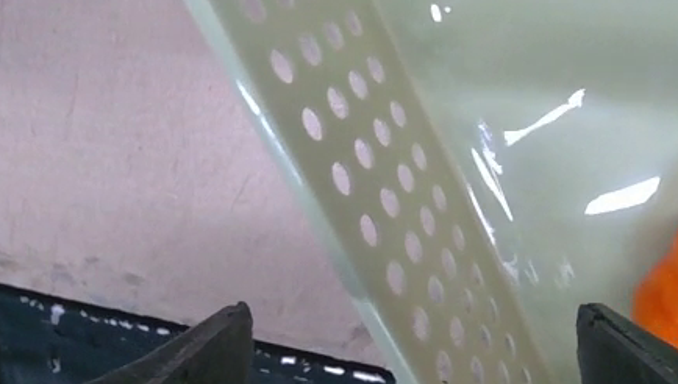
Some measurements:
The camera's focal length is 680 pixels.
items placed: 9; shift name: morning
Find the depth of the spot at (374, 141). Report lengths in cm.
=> 18.4cm
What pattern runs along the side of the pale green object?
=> It has rows of small oval holes.
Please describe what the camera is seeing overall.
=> A shiny pale green plastic container crosses the view, resting on a dull pinkish surface. Part of something orange shows at the right, and a dark strip with pale flecks lies at the lower left. Two dark gripper fingers reach in from the bottom.
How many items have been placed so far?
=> 9 items
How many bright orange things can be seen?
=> There is one, partly in view at the right edge.
